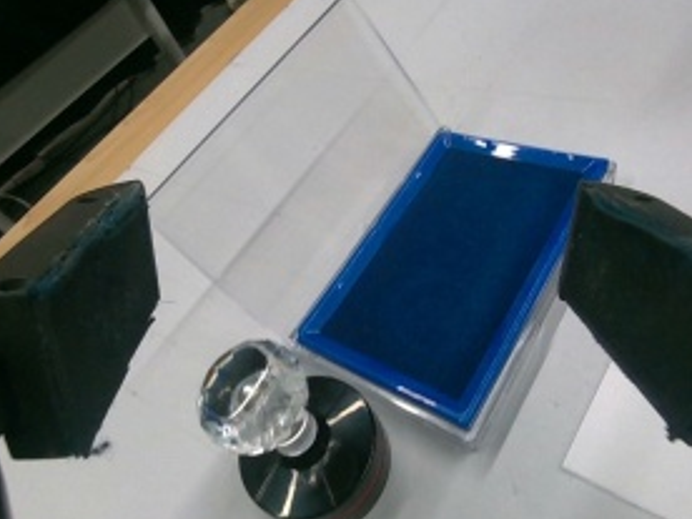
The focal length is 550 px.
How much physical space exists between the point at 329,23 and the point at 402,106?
0.055 metres

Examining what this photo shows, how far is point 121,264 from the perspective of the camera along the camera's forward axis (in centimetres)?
8.8

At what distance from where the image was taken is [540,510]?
0.589ft

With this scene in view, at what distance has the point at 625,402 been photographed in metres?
0.191

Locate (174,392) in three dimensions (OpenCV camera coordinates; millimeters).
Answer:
(-81, 63, 255)

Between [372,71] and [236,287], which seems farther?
[372,71]

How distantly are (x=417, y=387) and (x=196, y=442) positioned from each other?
0.334ft

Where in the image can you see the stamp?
(294, 442)

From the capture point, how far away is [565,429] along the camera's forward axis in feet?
0.628

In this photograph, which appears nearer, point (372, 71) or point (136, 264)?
point (136, 264)

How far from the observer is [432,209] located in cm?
25.2

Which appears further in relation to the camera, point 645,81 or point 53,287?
point 645,81

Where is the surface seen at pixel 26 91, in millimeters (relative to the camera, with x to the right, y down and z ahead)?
(-890, -468, 1473)

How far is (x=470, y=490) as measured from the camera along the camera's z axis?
0.190 m

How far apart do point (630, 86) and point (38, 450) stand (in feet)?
0.987

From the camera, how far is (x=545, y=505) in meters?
0.180

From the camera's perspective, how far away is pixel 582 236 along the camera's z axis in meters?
0.101

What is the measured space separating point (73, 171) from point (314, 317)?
32.2cm
